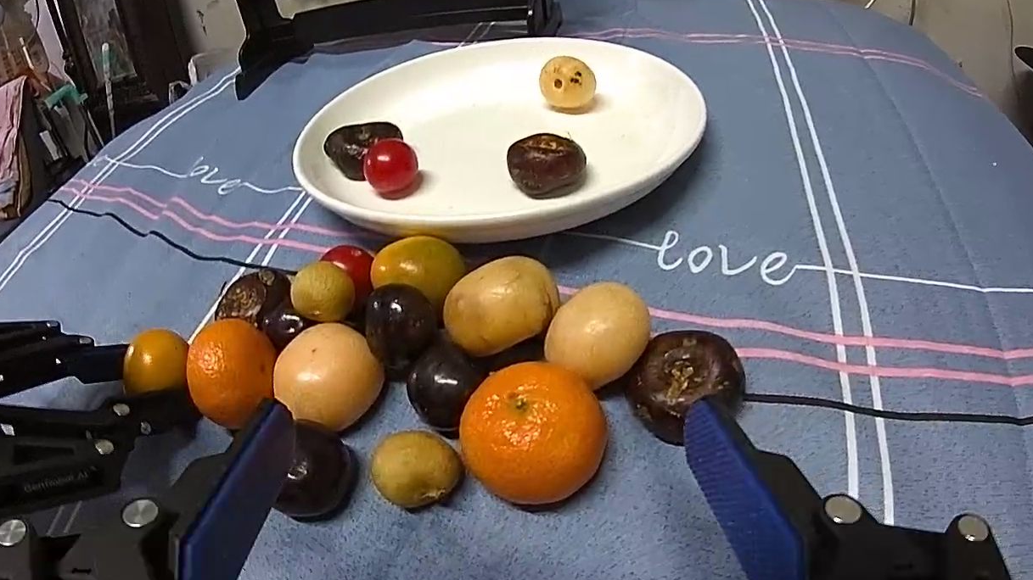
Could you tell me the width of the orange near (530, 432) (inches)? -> About 1.7 in
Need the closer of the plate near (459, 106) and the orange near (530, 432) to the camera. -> The orange
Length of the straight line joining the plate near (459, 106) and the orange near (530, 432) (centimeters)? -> About 29.5 cm
